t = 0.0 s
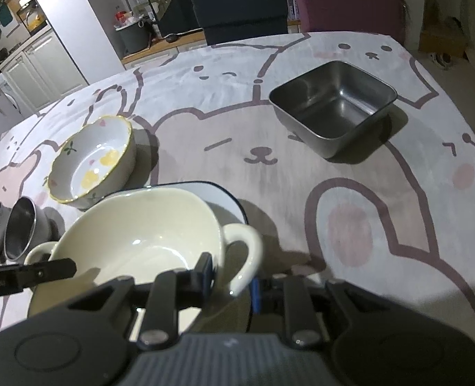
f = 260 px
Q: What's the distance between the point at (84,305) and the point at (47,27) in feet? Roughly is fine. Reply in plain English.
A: I'd say 8 ft.
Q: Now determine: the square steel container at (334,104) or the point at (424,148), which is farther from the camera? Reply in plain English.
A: I think the square steel container at (334,104).
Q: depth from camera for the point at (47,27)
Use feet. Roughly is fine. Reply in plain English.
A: 4 ft from the camera.
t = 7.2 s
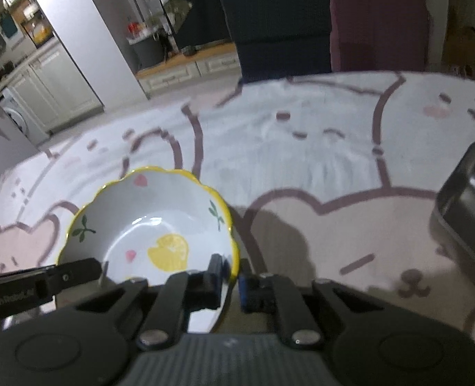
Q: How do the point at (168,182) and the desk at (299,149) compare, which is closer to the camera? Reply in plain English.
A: The point at (168,182), by the look of it.
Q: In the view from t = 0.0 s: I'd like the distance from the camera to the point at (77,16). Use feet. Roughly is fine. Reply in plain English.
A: That's 4 ft.
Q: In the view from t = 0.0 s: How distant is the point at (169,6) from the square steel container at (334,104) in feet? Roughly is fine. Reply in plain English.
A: About 6 ft apart.
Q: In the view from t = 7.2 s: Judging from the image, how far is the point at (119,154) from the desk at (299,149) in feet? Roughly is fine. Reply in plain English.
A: It's about 1 ft.
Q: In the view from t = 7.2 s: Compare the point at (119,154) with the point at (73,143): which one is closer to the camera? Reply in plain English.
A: The closer one is the point at (119,154).
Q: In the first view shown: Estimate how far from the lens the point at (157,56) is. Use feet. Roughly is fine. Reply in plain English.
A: The depth is 6 ft.
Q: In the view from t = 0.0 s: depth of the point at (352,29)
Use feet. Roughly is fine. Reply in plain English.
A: 4 ft or so.
